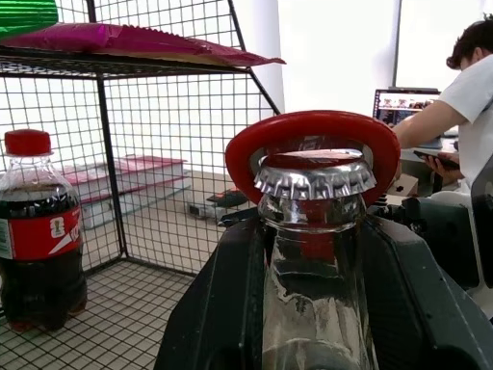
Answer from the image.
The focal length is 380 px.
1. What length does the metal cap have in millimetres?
Around 27 millimetres
